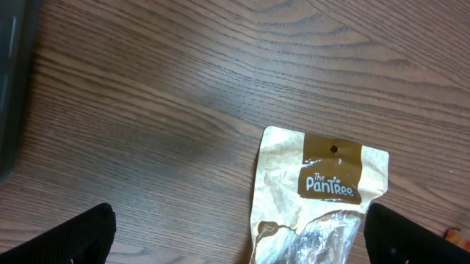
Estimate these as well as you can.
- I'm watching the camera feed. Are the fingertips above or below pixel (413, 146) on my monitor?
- below
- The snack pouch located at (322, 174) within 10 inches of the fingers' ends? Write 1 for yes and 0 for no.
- 1
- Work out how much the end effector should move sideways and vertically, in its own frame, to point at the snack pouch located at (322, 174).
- 3.7 inches right, 3.2 inches down
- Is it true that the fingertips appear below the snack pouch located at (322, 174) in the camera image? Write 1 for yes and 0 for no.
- 1
